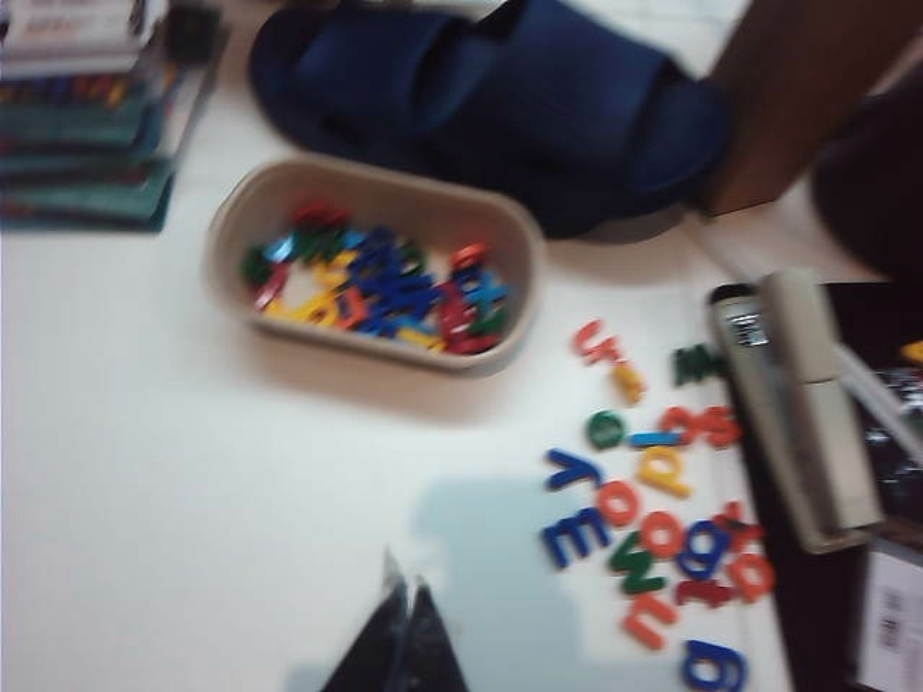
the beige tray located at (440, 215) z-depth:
41.3 centimetres
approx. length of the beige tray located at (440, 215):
19.0 centimetres
